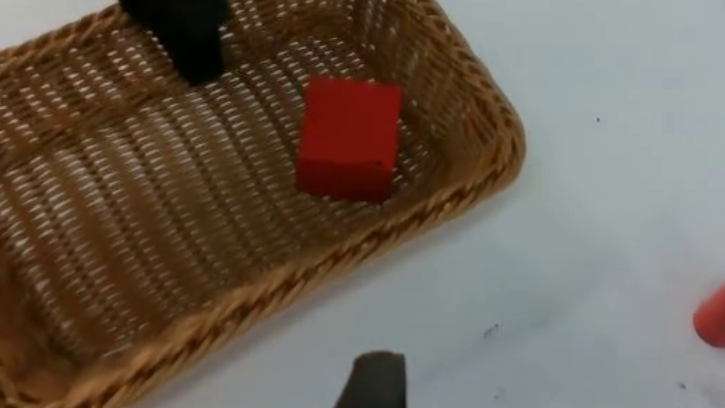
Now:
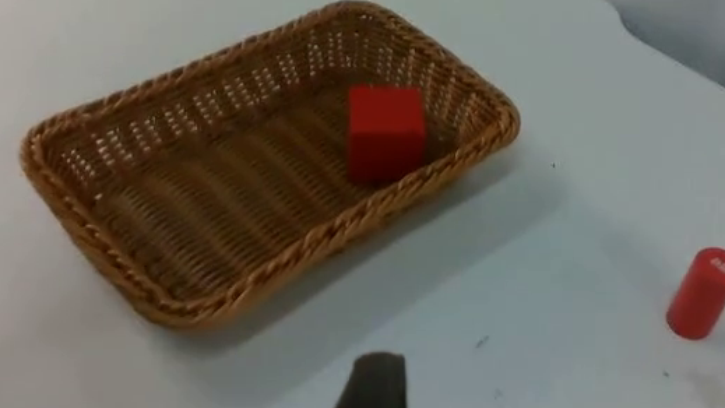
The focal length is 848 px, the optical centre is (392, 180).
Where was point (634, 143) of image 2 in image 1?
[693, 99]
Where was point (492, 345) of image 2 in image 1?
[500, 337]
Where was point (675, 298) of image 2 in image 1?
[706, 304]
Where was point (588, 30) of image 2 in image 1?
out of view
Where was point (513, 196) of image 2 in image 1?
[547, 157]
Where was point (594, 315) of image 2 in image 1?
[615, 309]
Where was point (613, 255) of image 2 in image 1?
[647, 238]
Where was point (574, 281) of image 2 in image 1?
[599, 267]
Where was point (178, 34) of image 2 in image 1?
out of view
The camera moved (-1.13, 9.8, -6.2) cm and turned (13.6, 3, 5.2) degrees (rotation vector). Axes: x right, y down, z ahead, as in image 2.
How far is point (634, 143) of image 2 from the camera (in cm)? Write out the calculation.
Match in image 1: (693, 99)
Lens distortion: small
Without the rotation = (693, 99) rotated by (-13.6, -3, -5.2) degrees = (645, 276)
Shift in y = 276 - 143 = 133 px
Pixels from centre = 276 - 180 = 96 px
Depth = (focal length × move down - pixels from centre × move ahead) / shift = (848 × 9.8 - 96 × (-6.2)) / 133 = (8310.4 - (-595.2)) / 133 = 8905.6 / 133 = 67.0 cm
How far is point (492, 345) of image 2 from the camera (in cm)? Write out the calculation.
Match in image 1: (500, 337)
Lens distortion: small
Without the rotation = (500, 337) rotated by (-13.6, -3, -5.2) degrees = (486, 548)
Shift in y = 548 - 345 = 203 px
Pixels from centre = 548 - 180 = 368 px
Depth = (focal length × move down - pixels from centre × move ahead) / shift = (848 × 9.8 - 368 × (-6.2)) / 203 = (8310.4 - (-2281.6)) / 203 = 10592 / 203 = 52.2 cm
